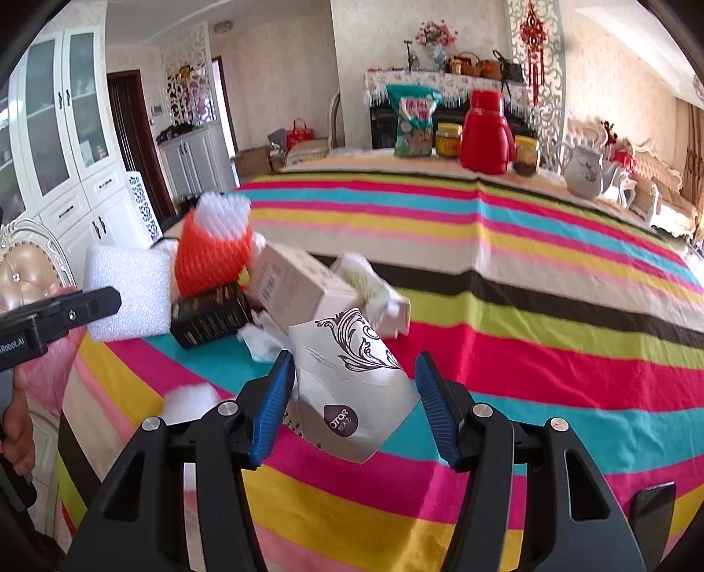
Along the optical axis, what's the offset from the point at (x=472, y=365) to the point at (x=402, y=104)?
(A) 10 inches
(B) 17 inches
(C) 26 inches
(B)
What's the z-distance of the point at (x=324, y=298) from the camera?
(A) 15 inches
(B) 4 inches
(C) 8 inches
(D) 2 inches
(C)
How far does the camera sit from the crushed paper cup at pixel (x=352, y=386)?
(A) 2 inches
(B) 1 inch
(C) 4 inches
(C)
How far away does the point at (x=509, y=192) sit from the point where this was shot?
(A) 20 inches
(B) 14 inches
(A)
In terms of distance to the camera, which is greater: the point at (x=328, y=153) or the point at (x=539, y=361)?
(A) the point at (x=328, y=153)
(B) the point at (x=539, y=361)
(A)
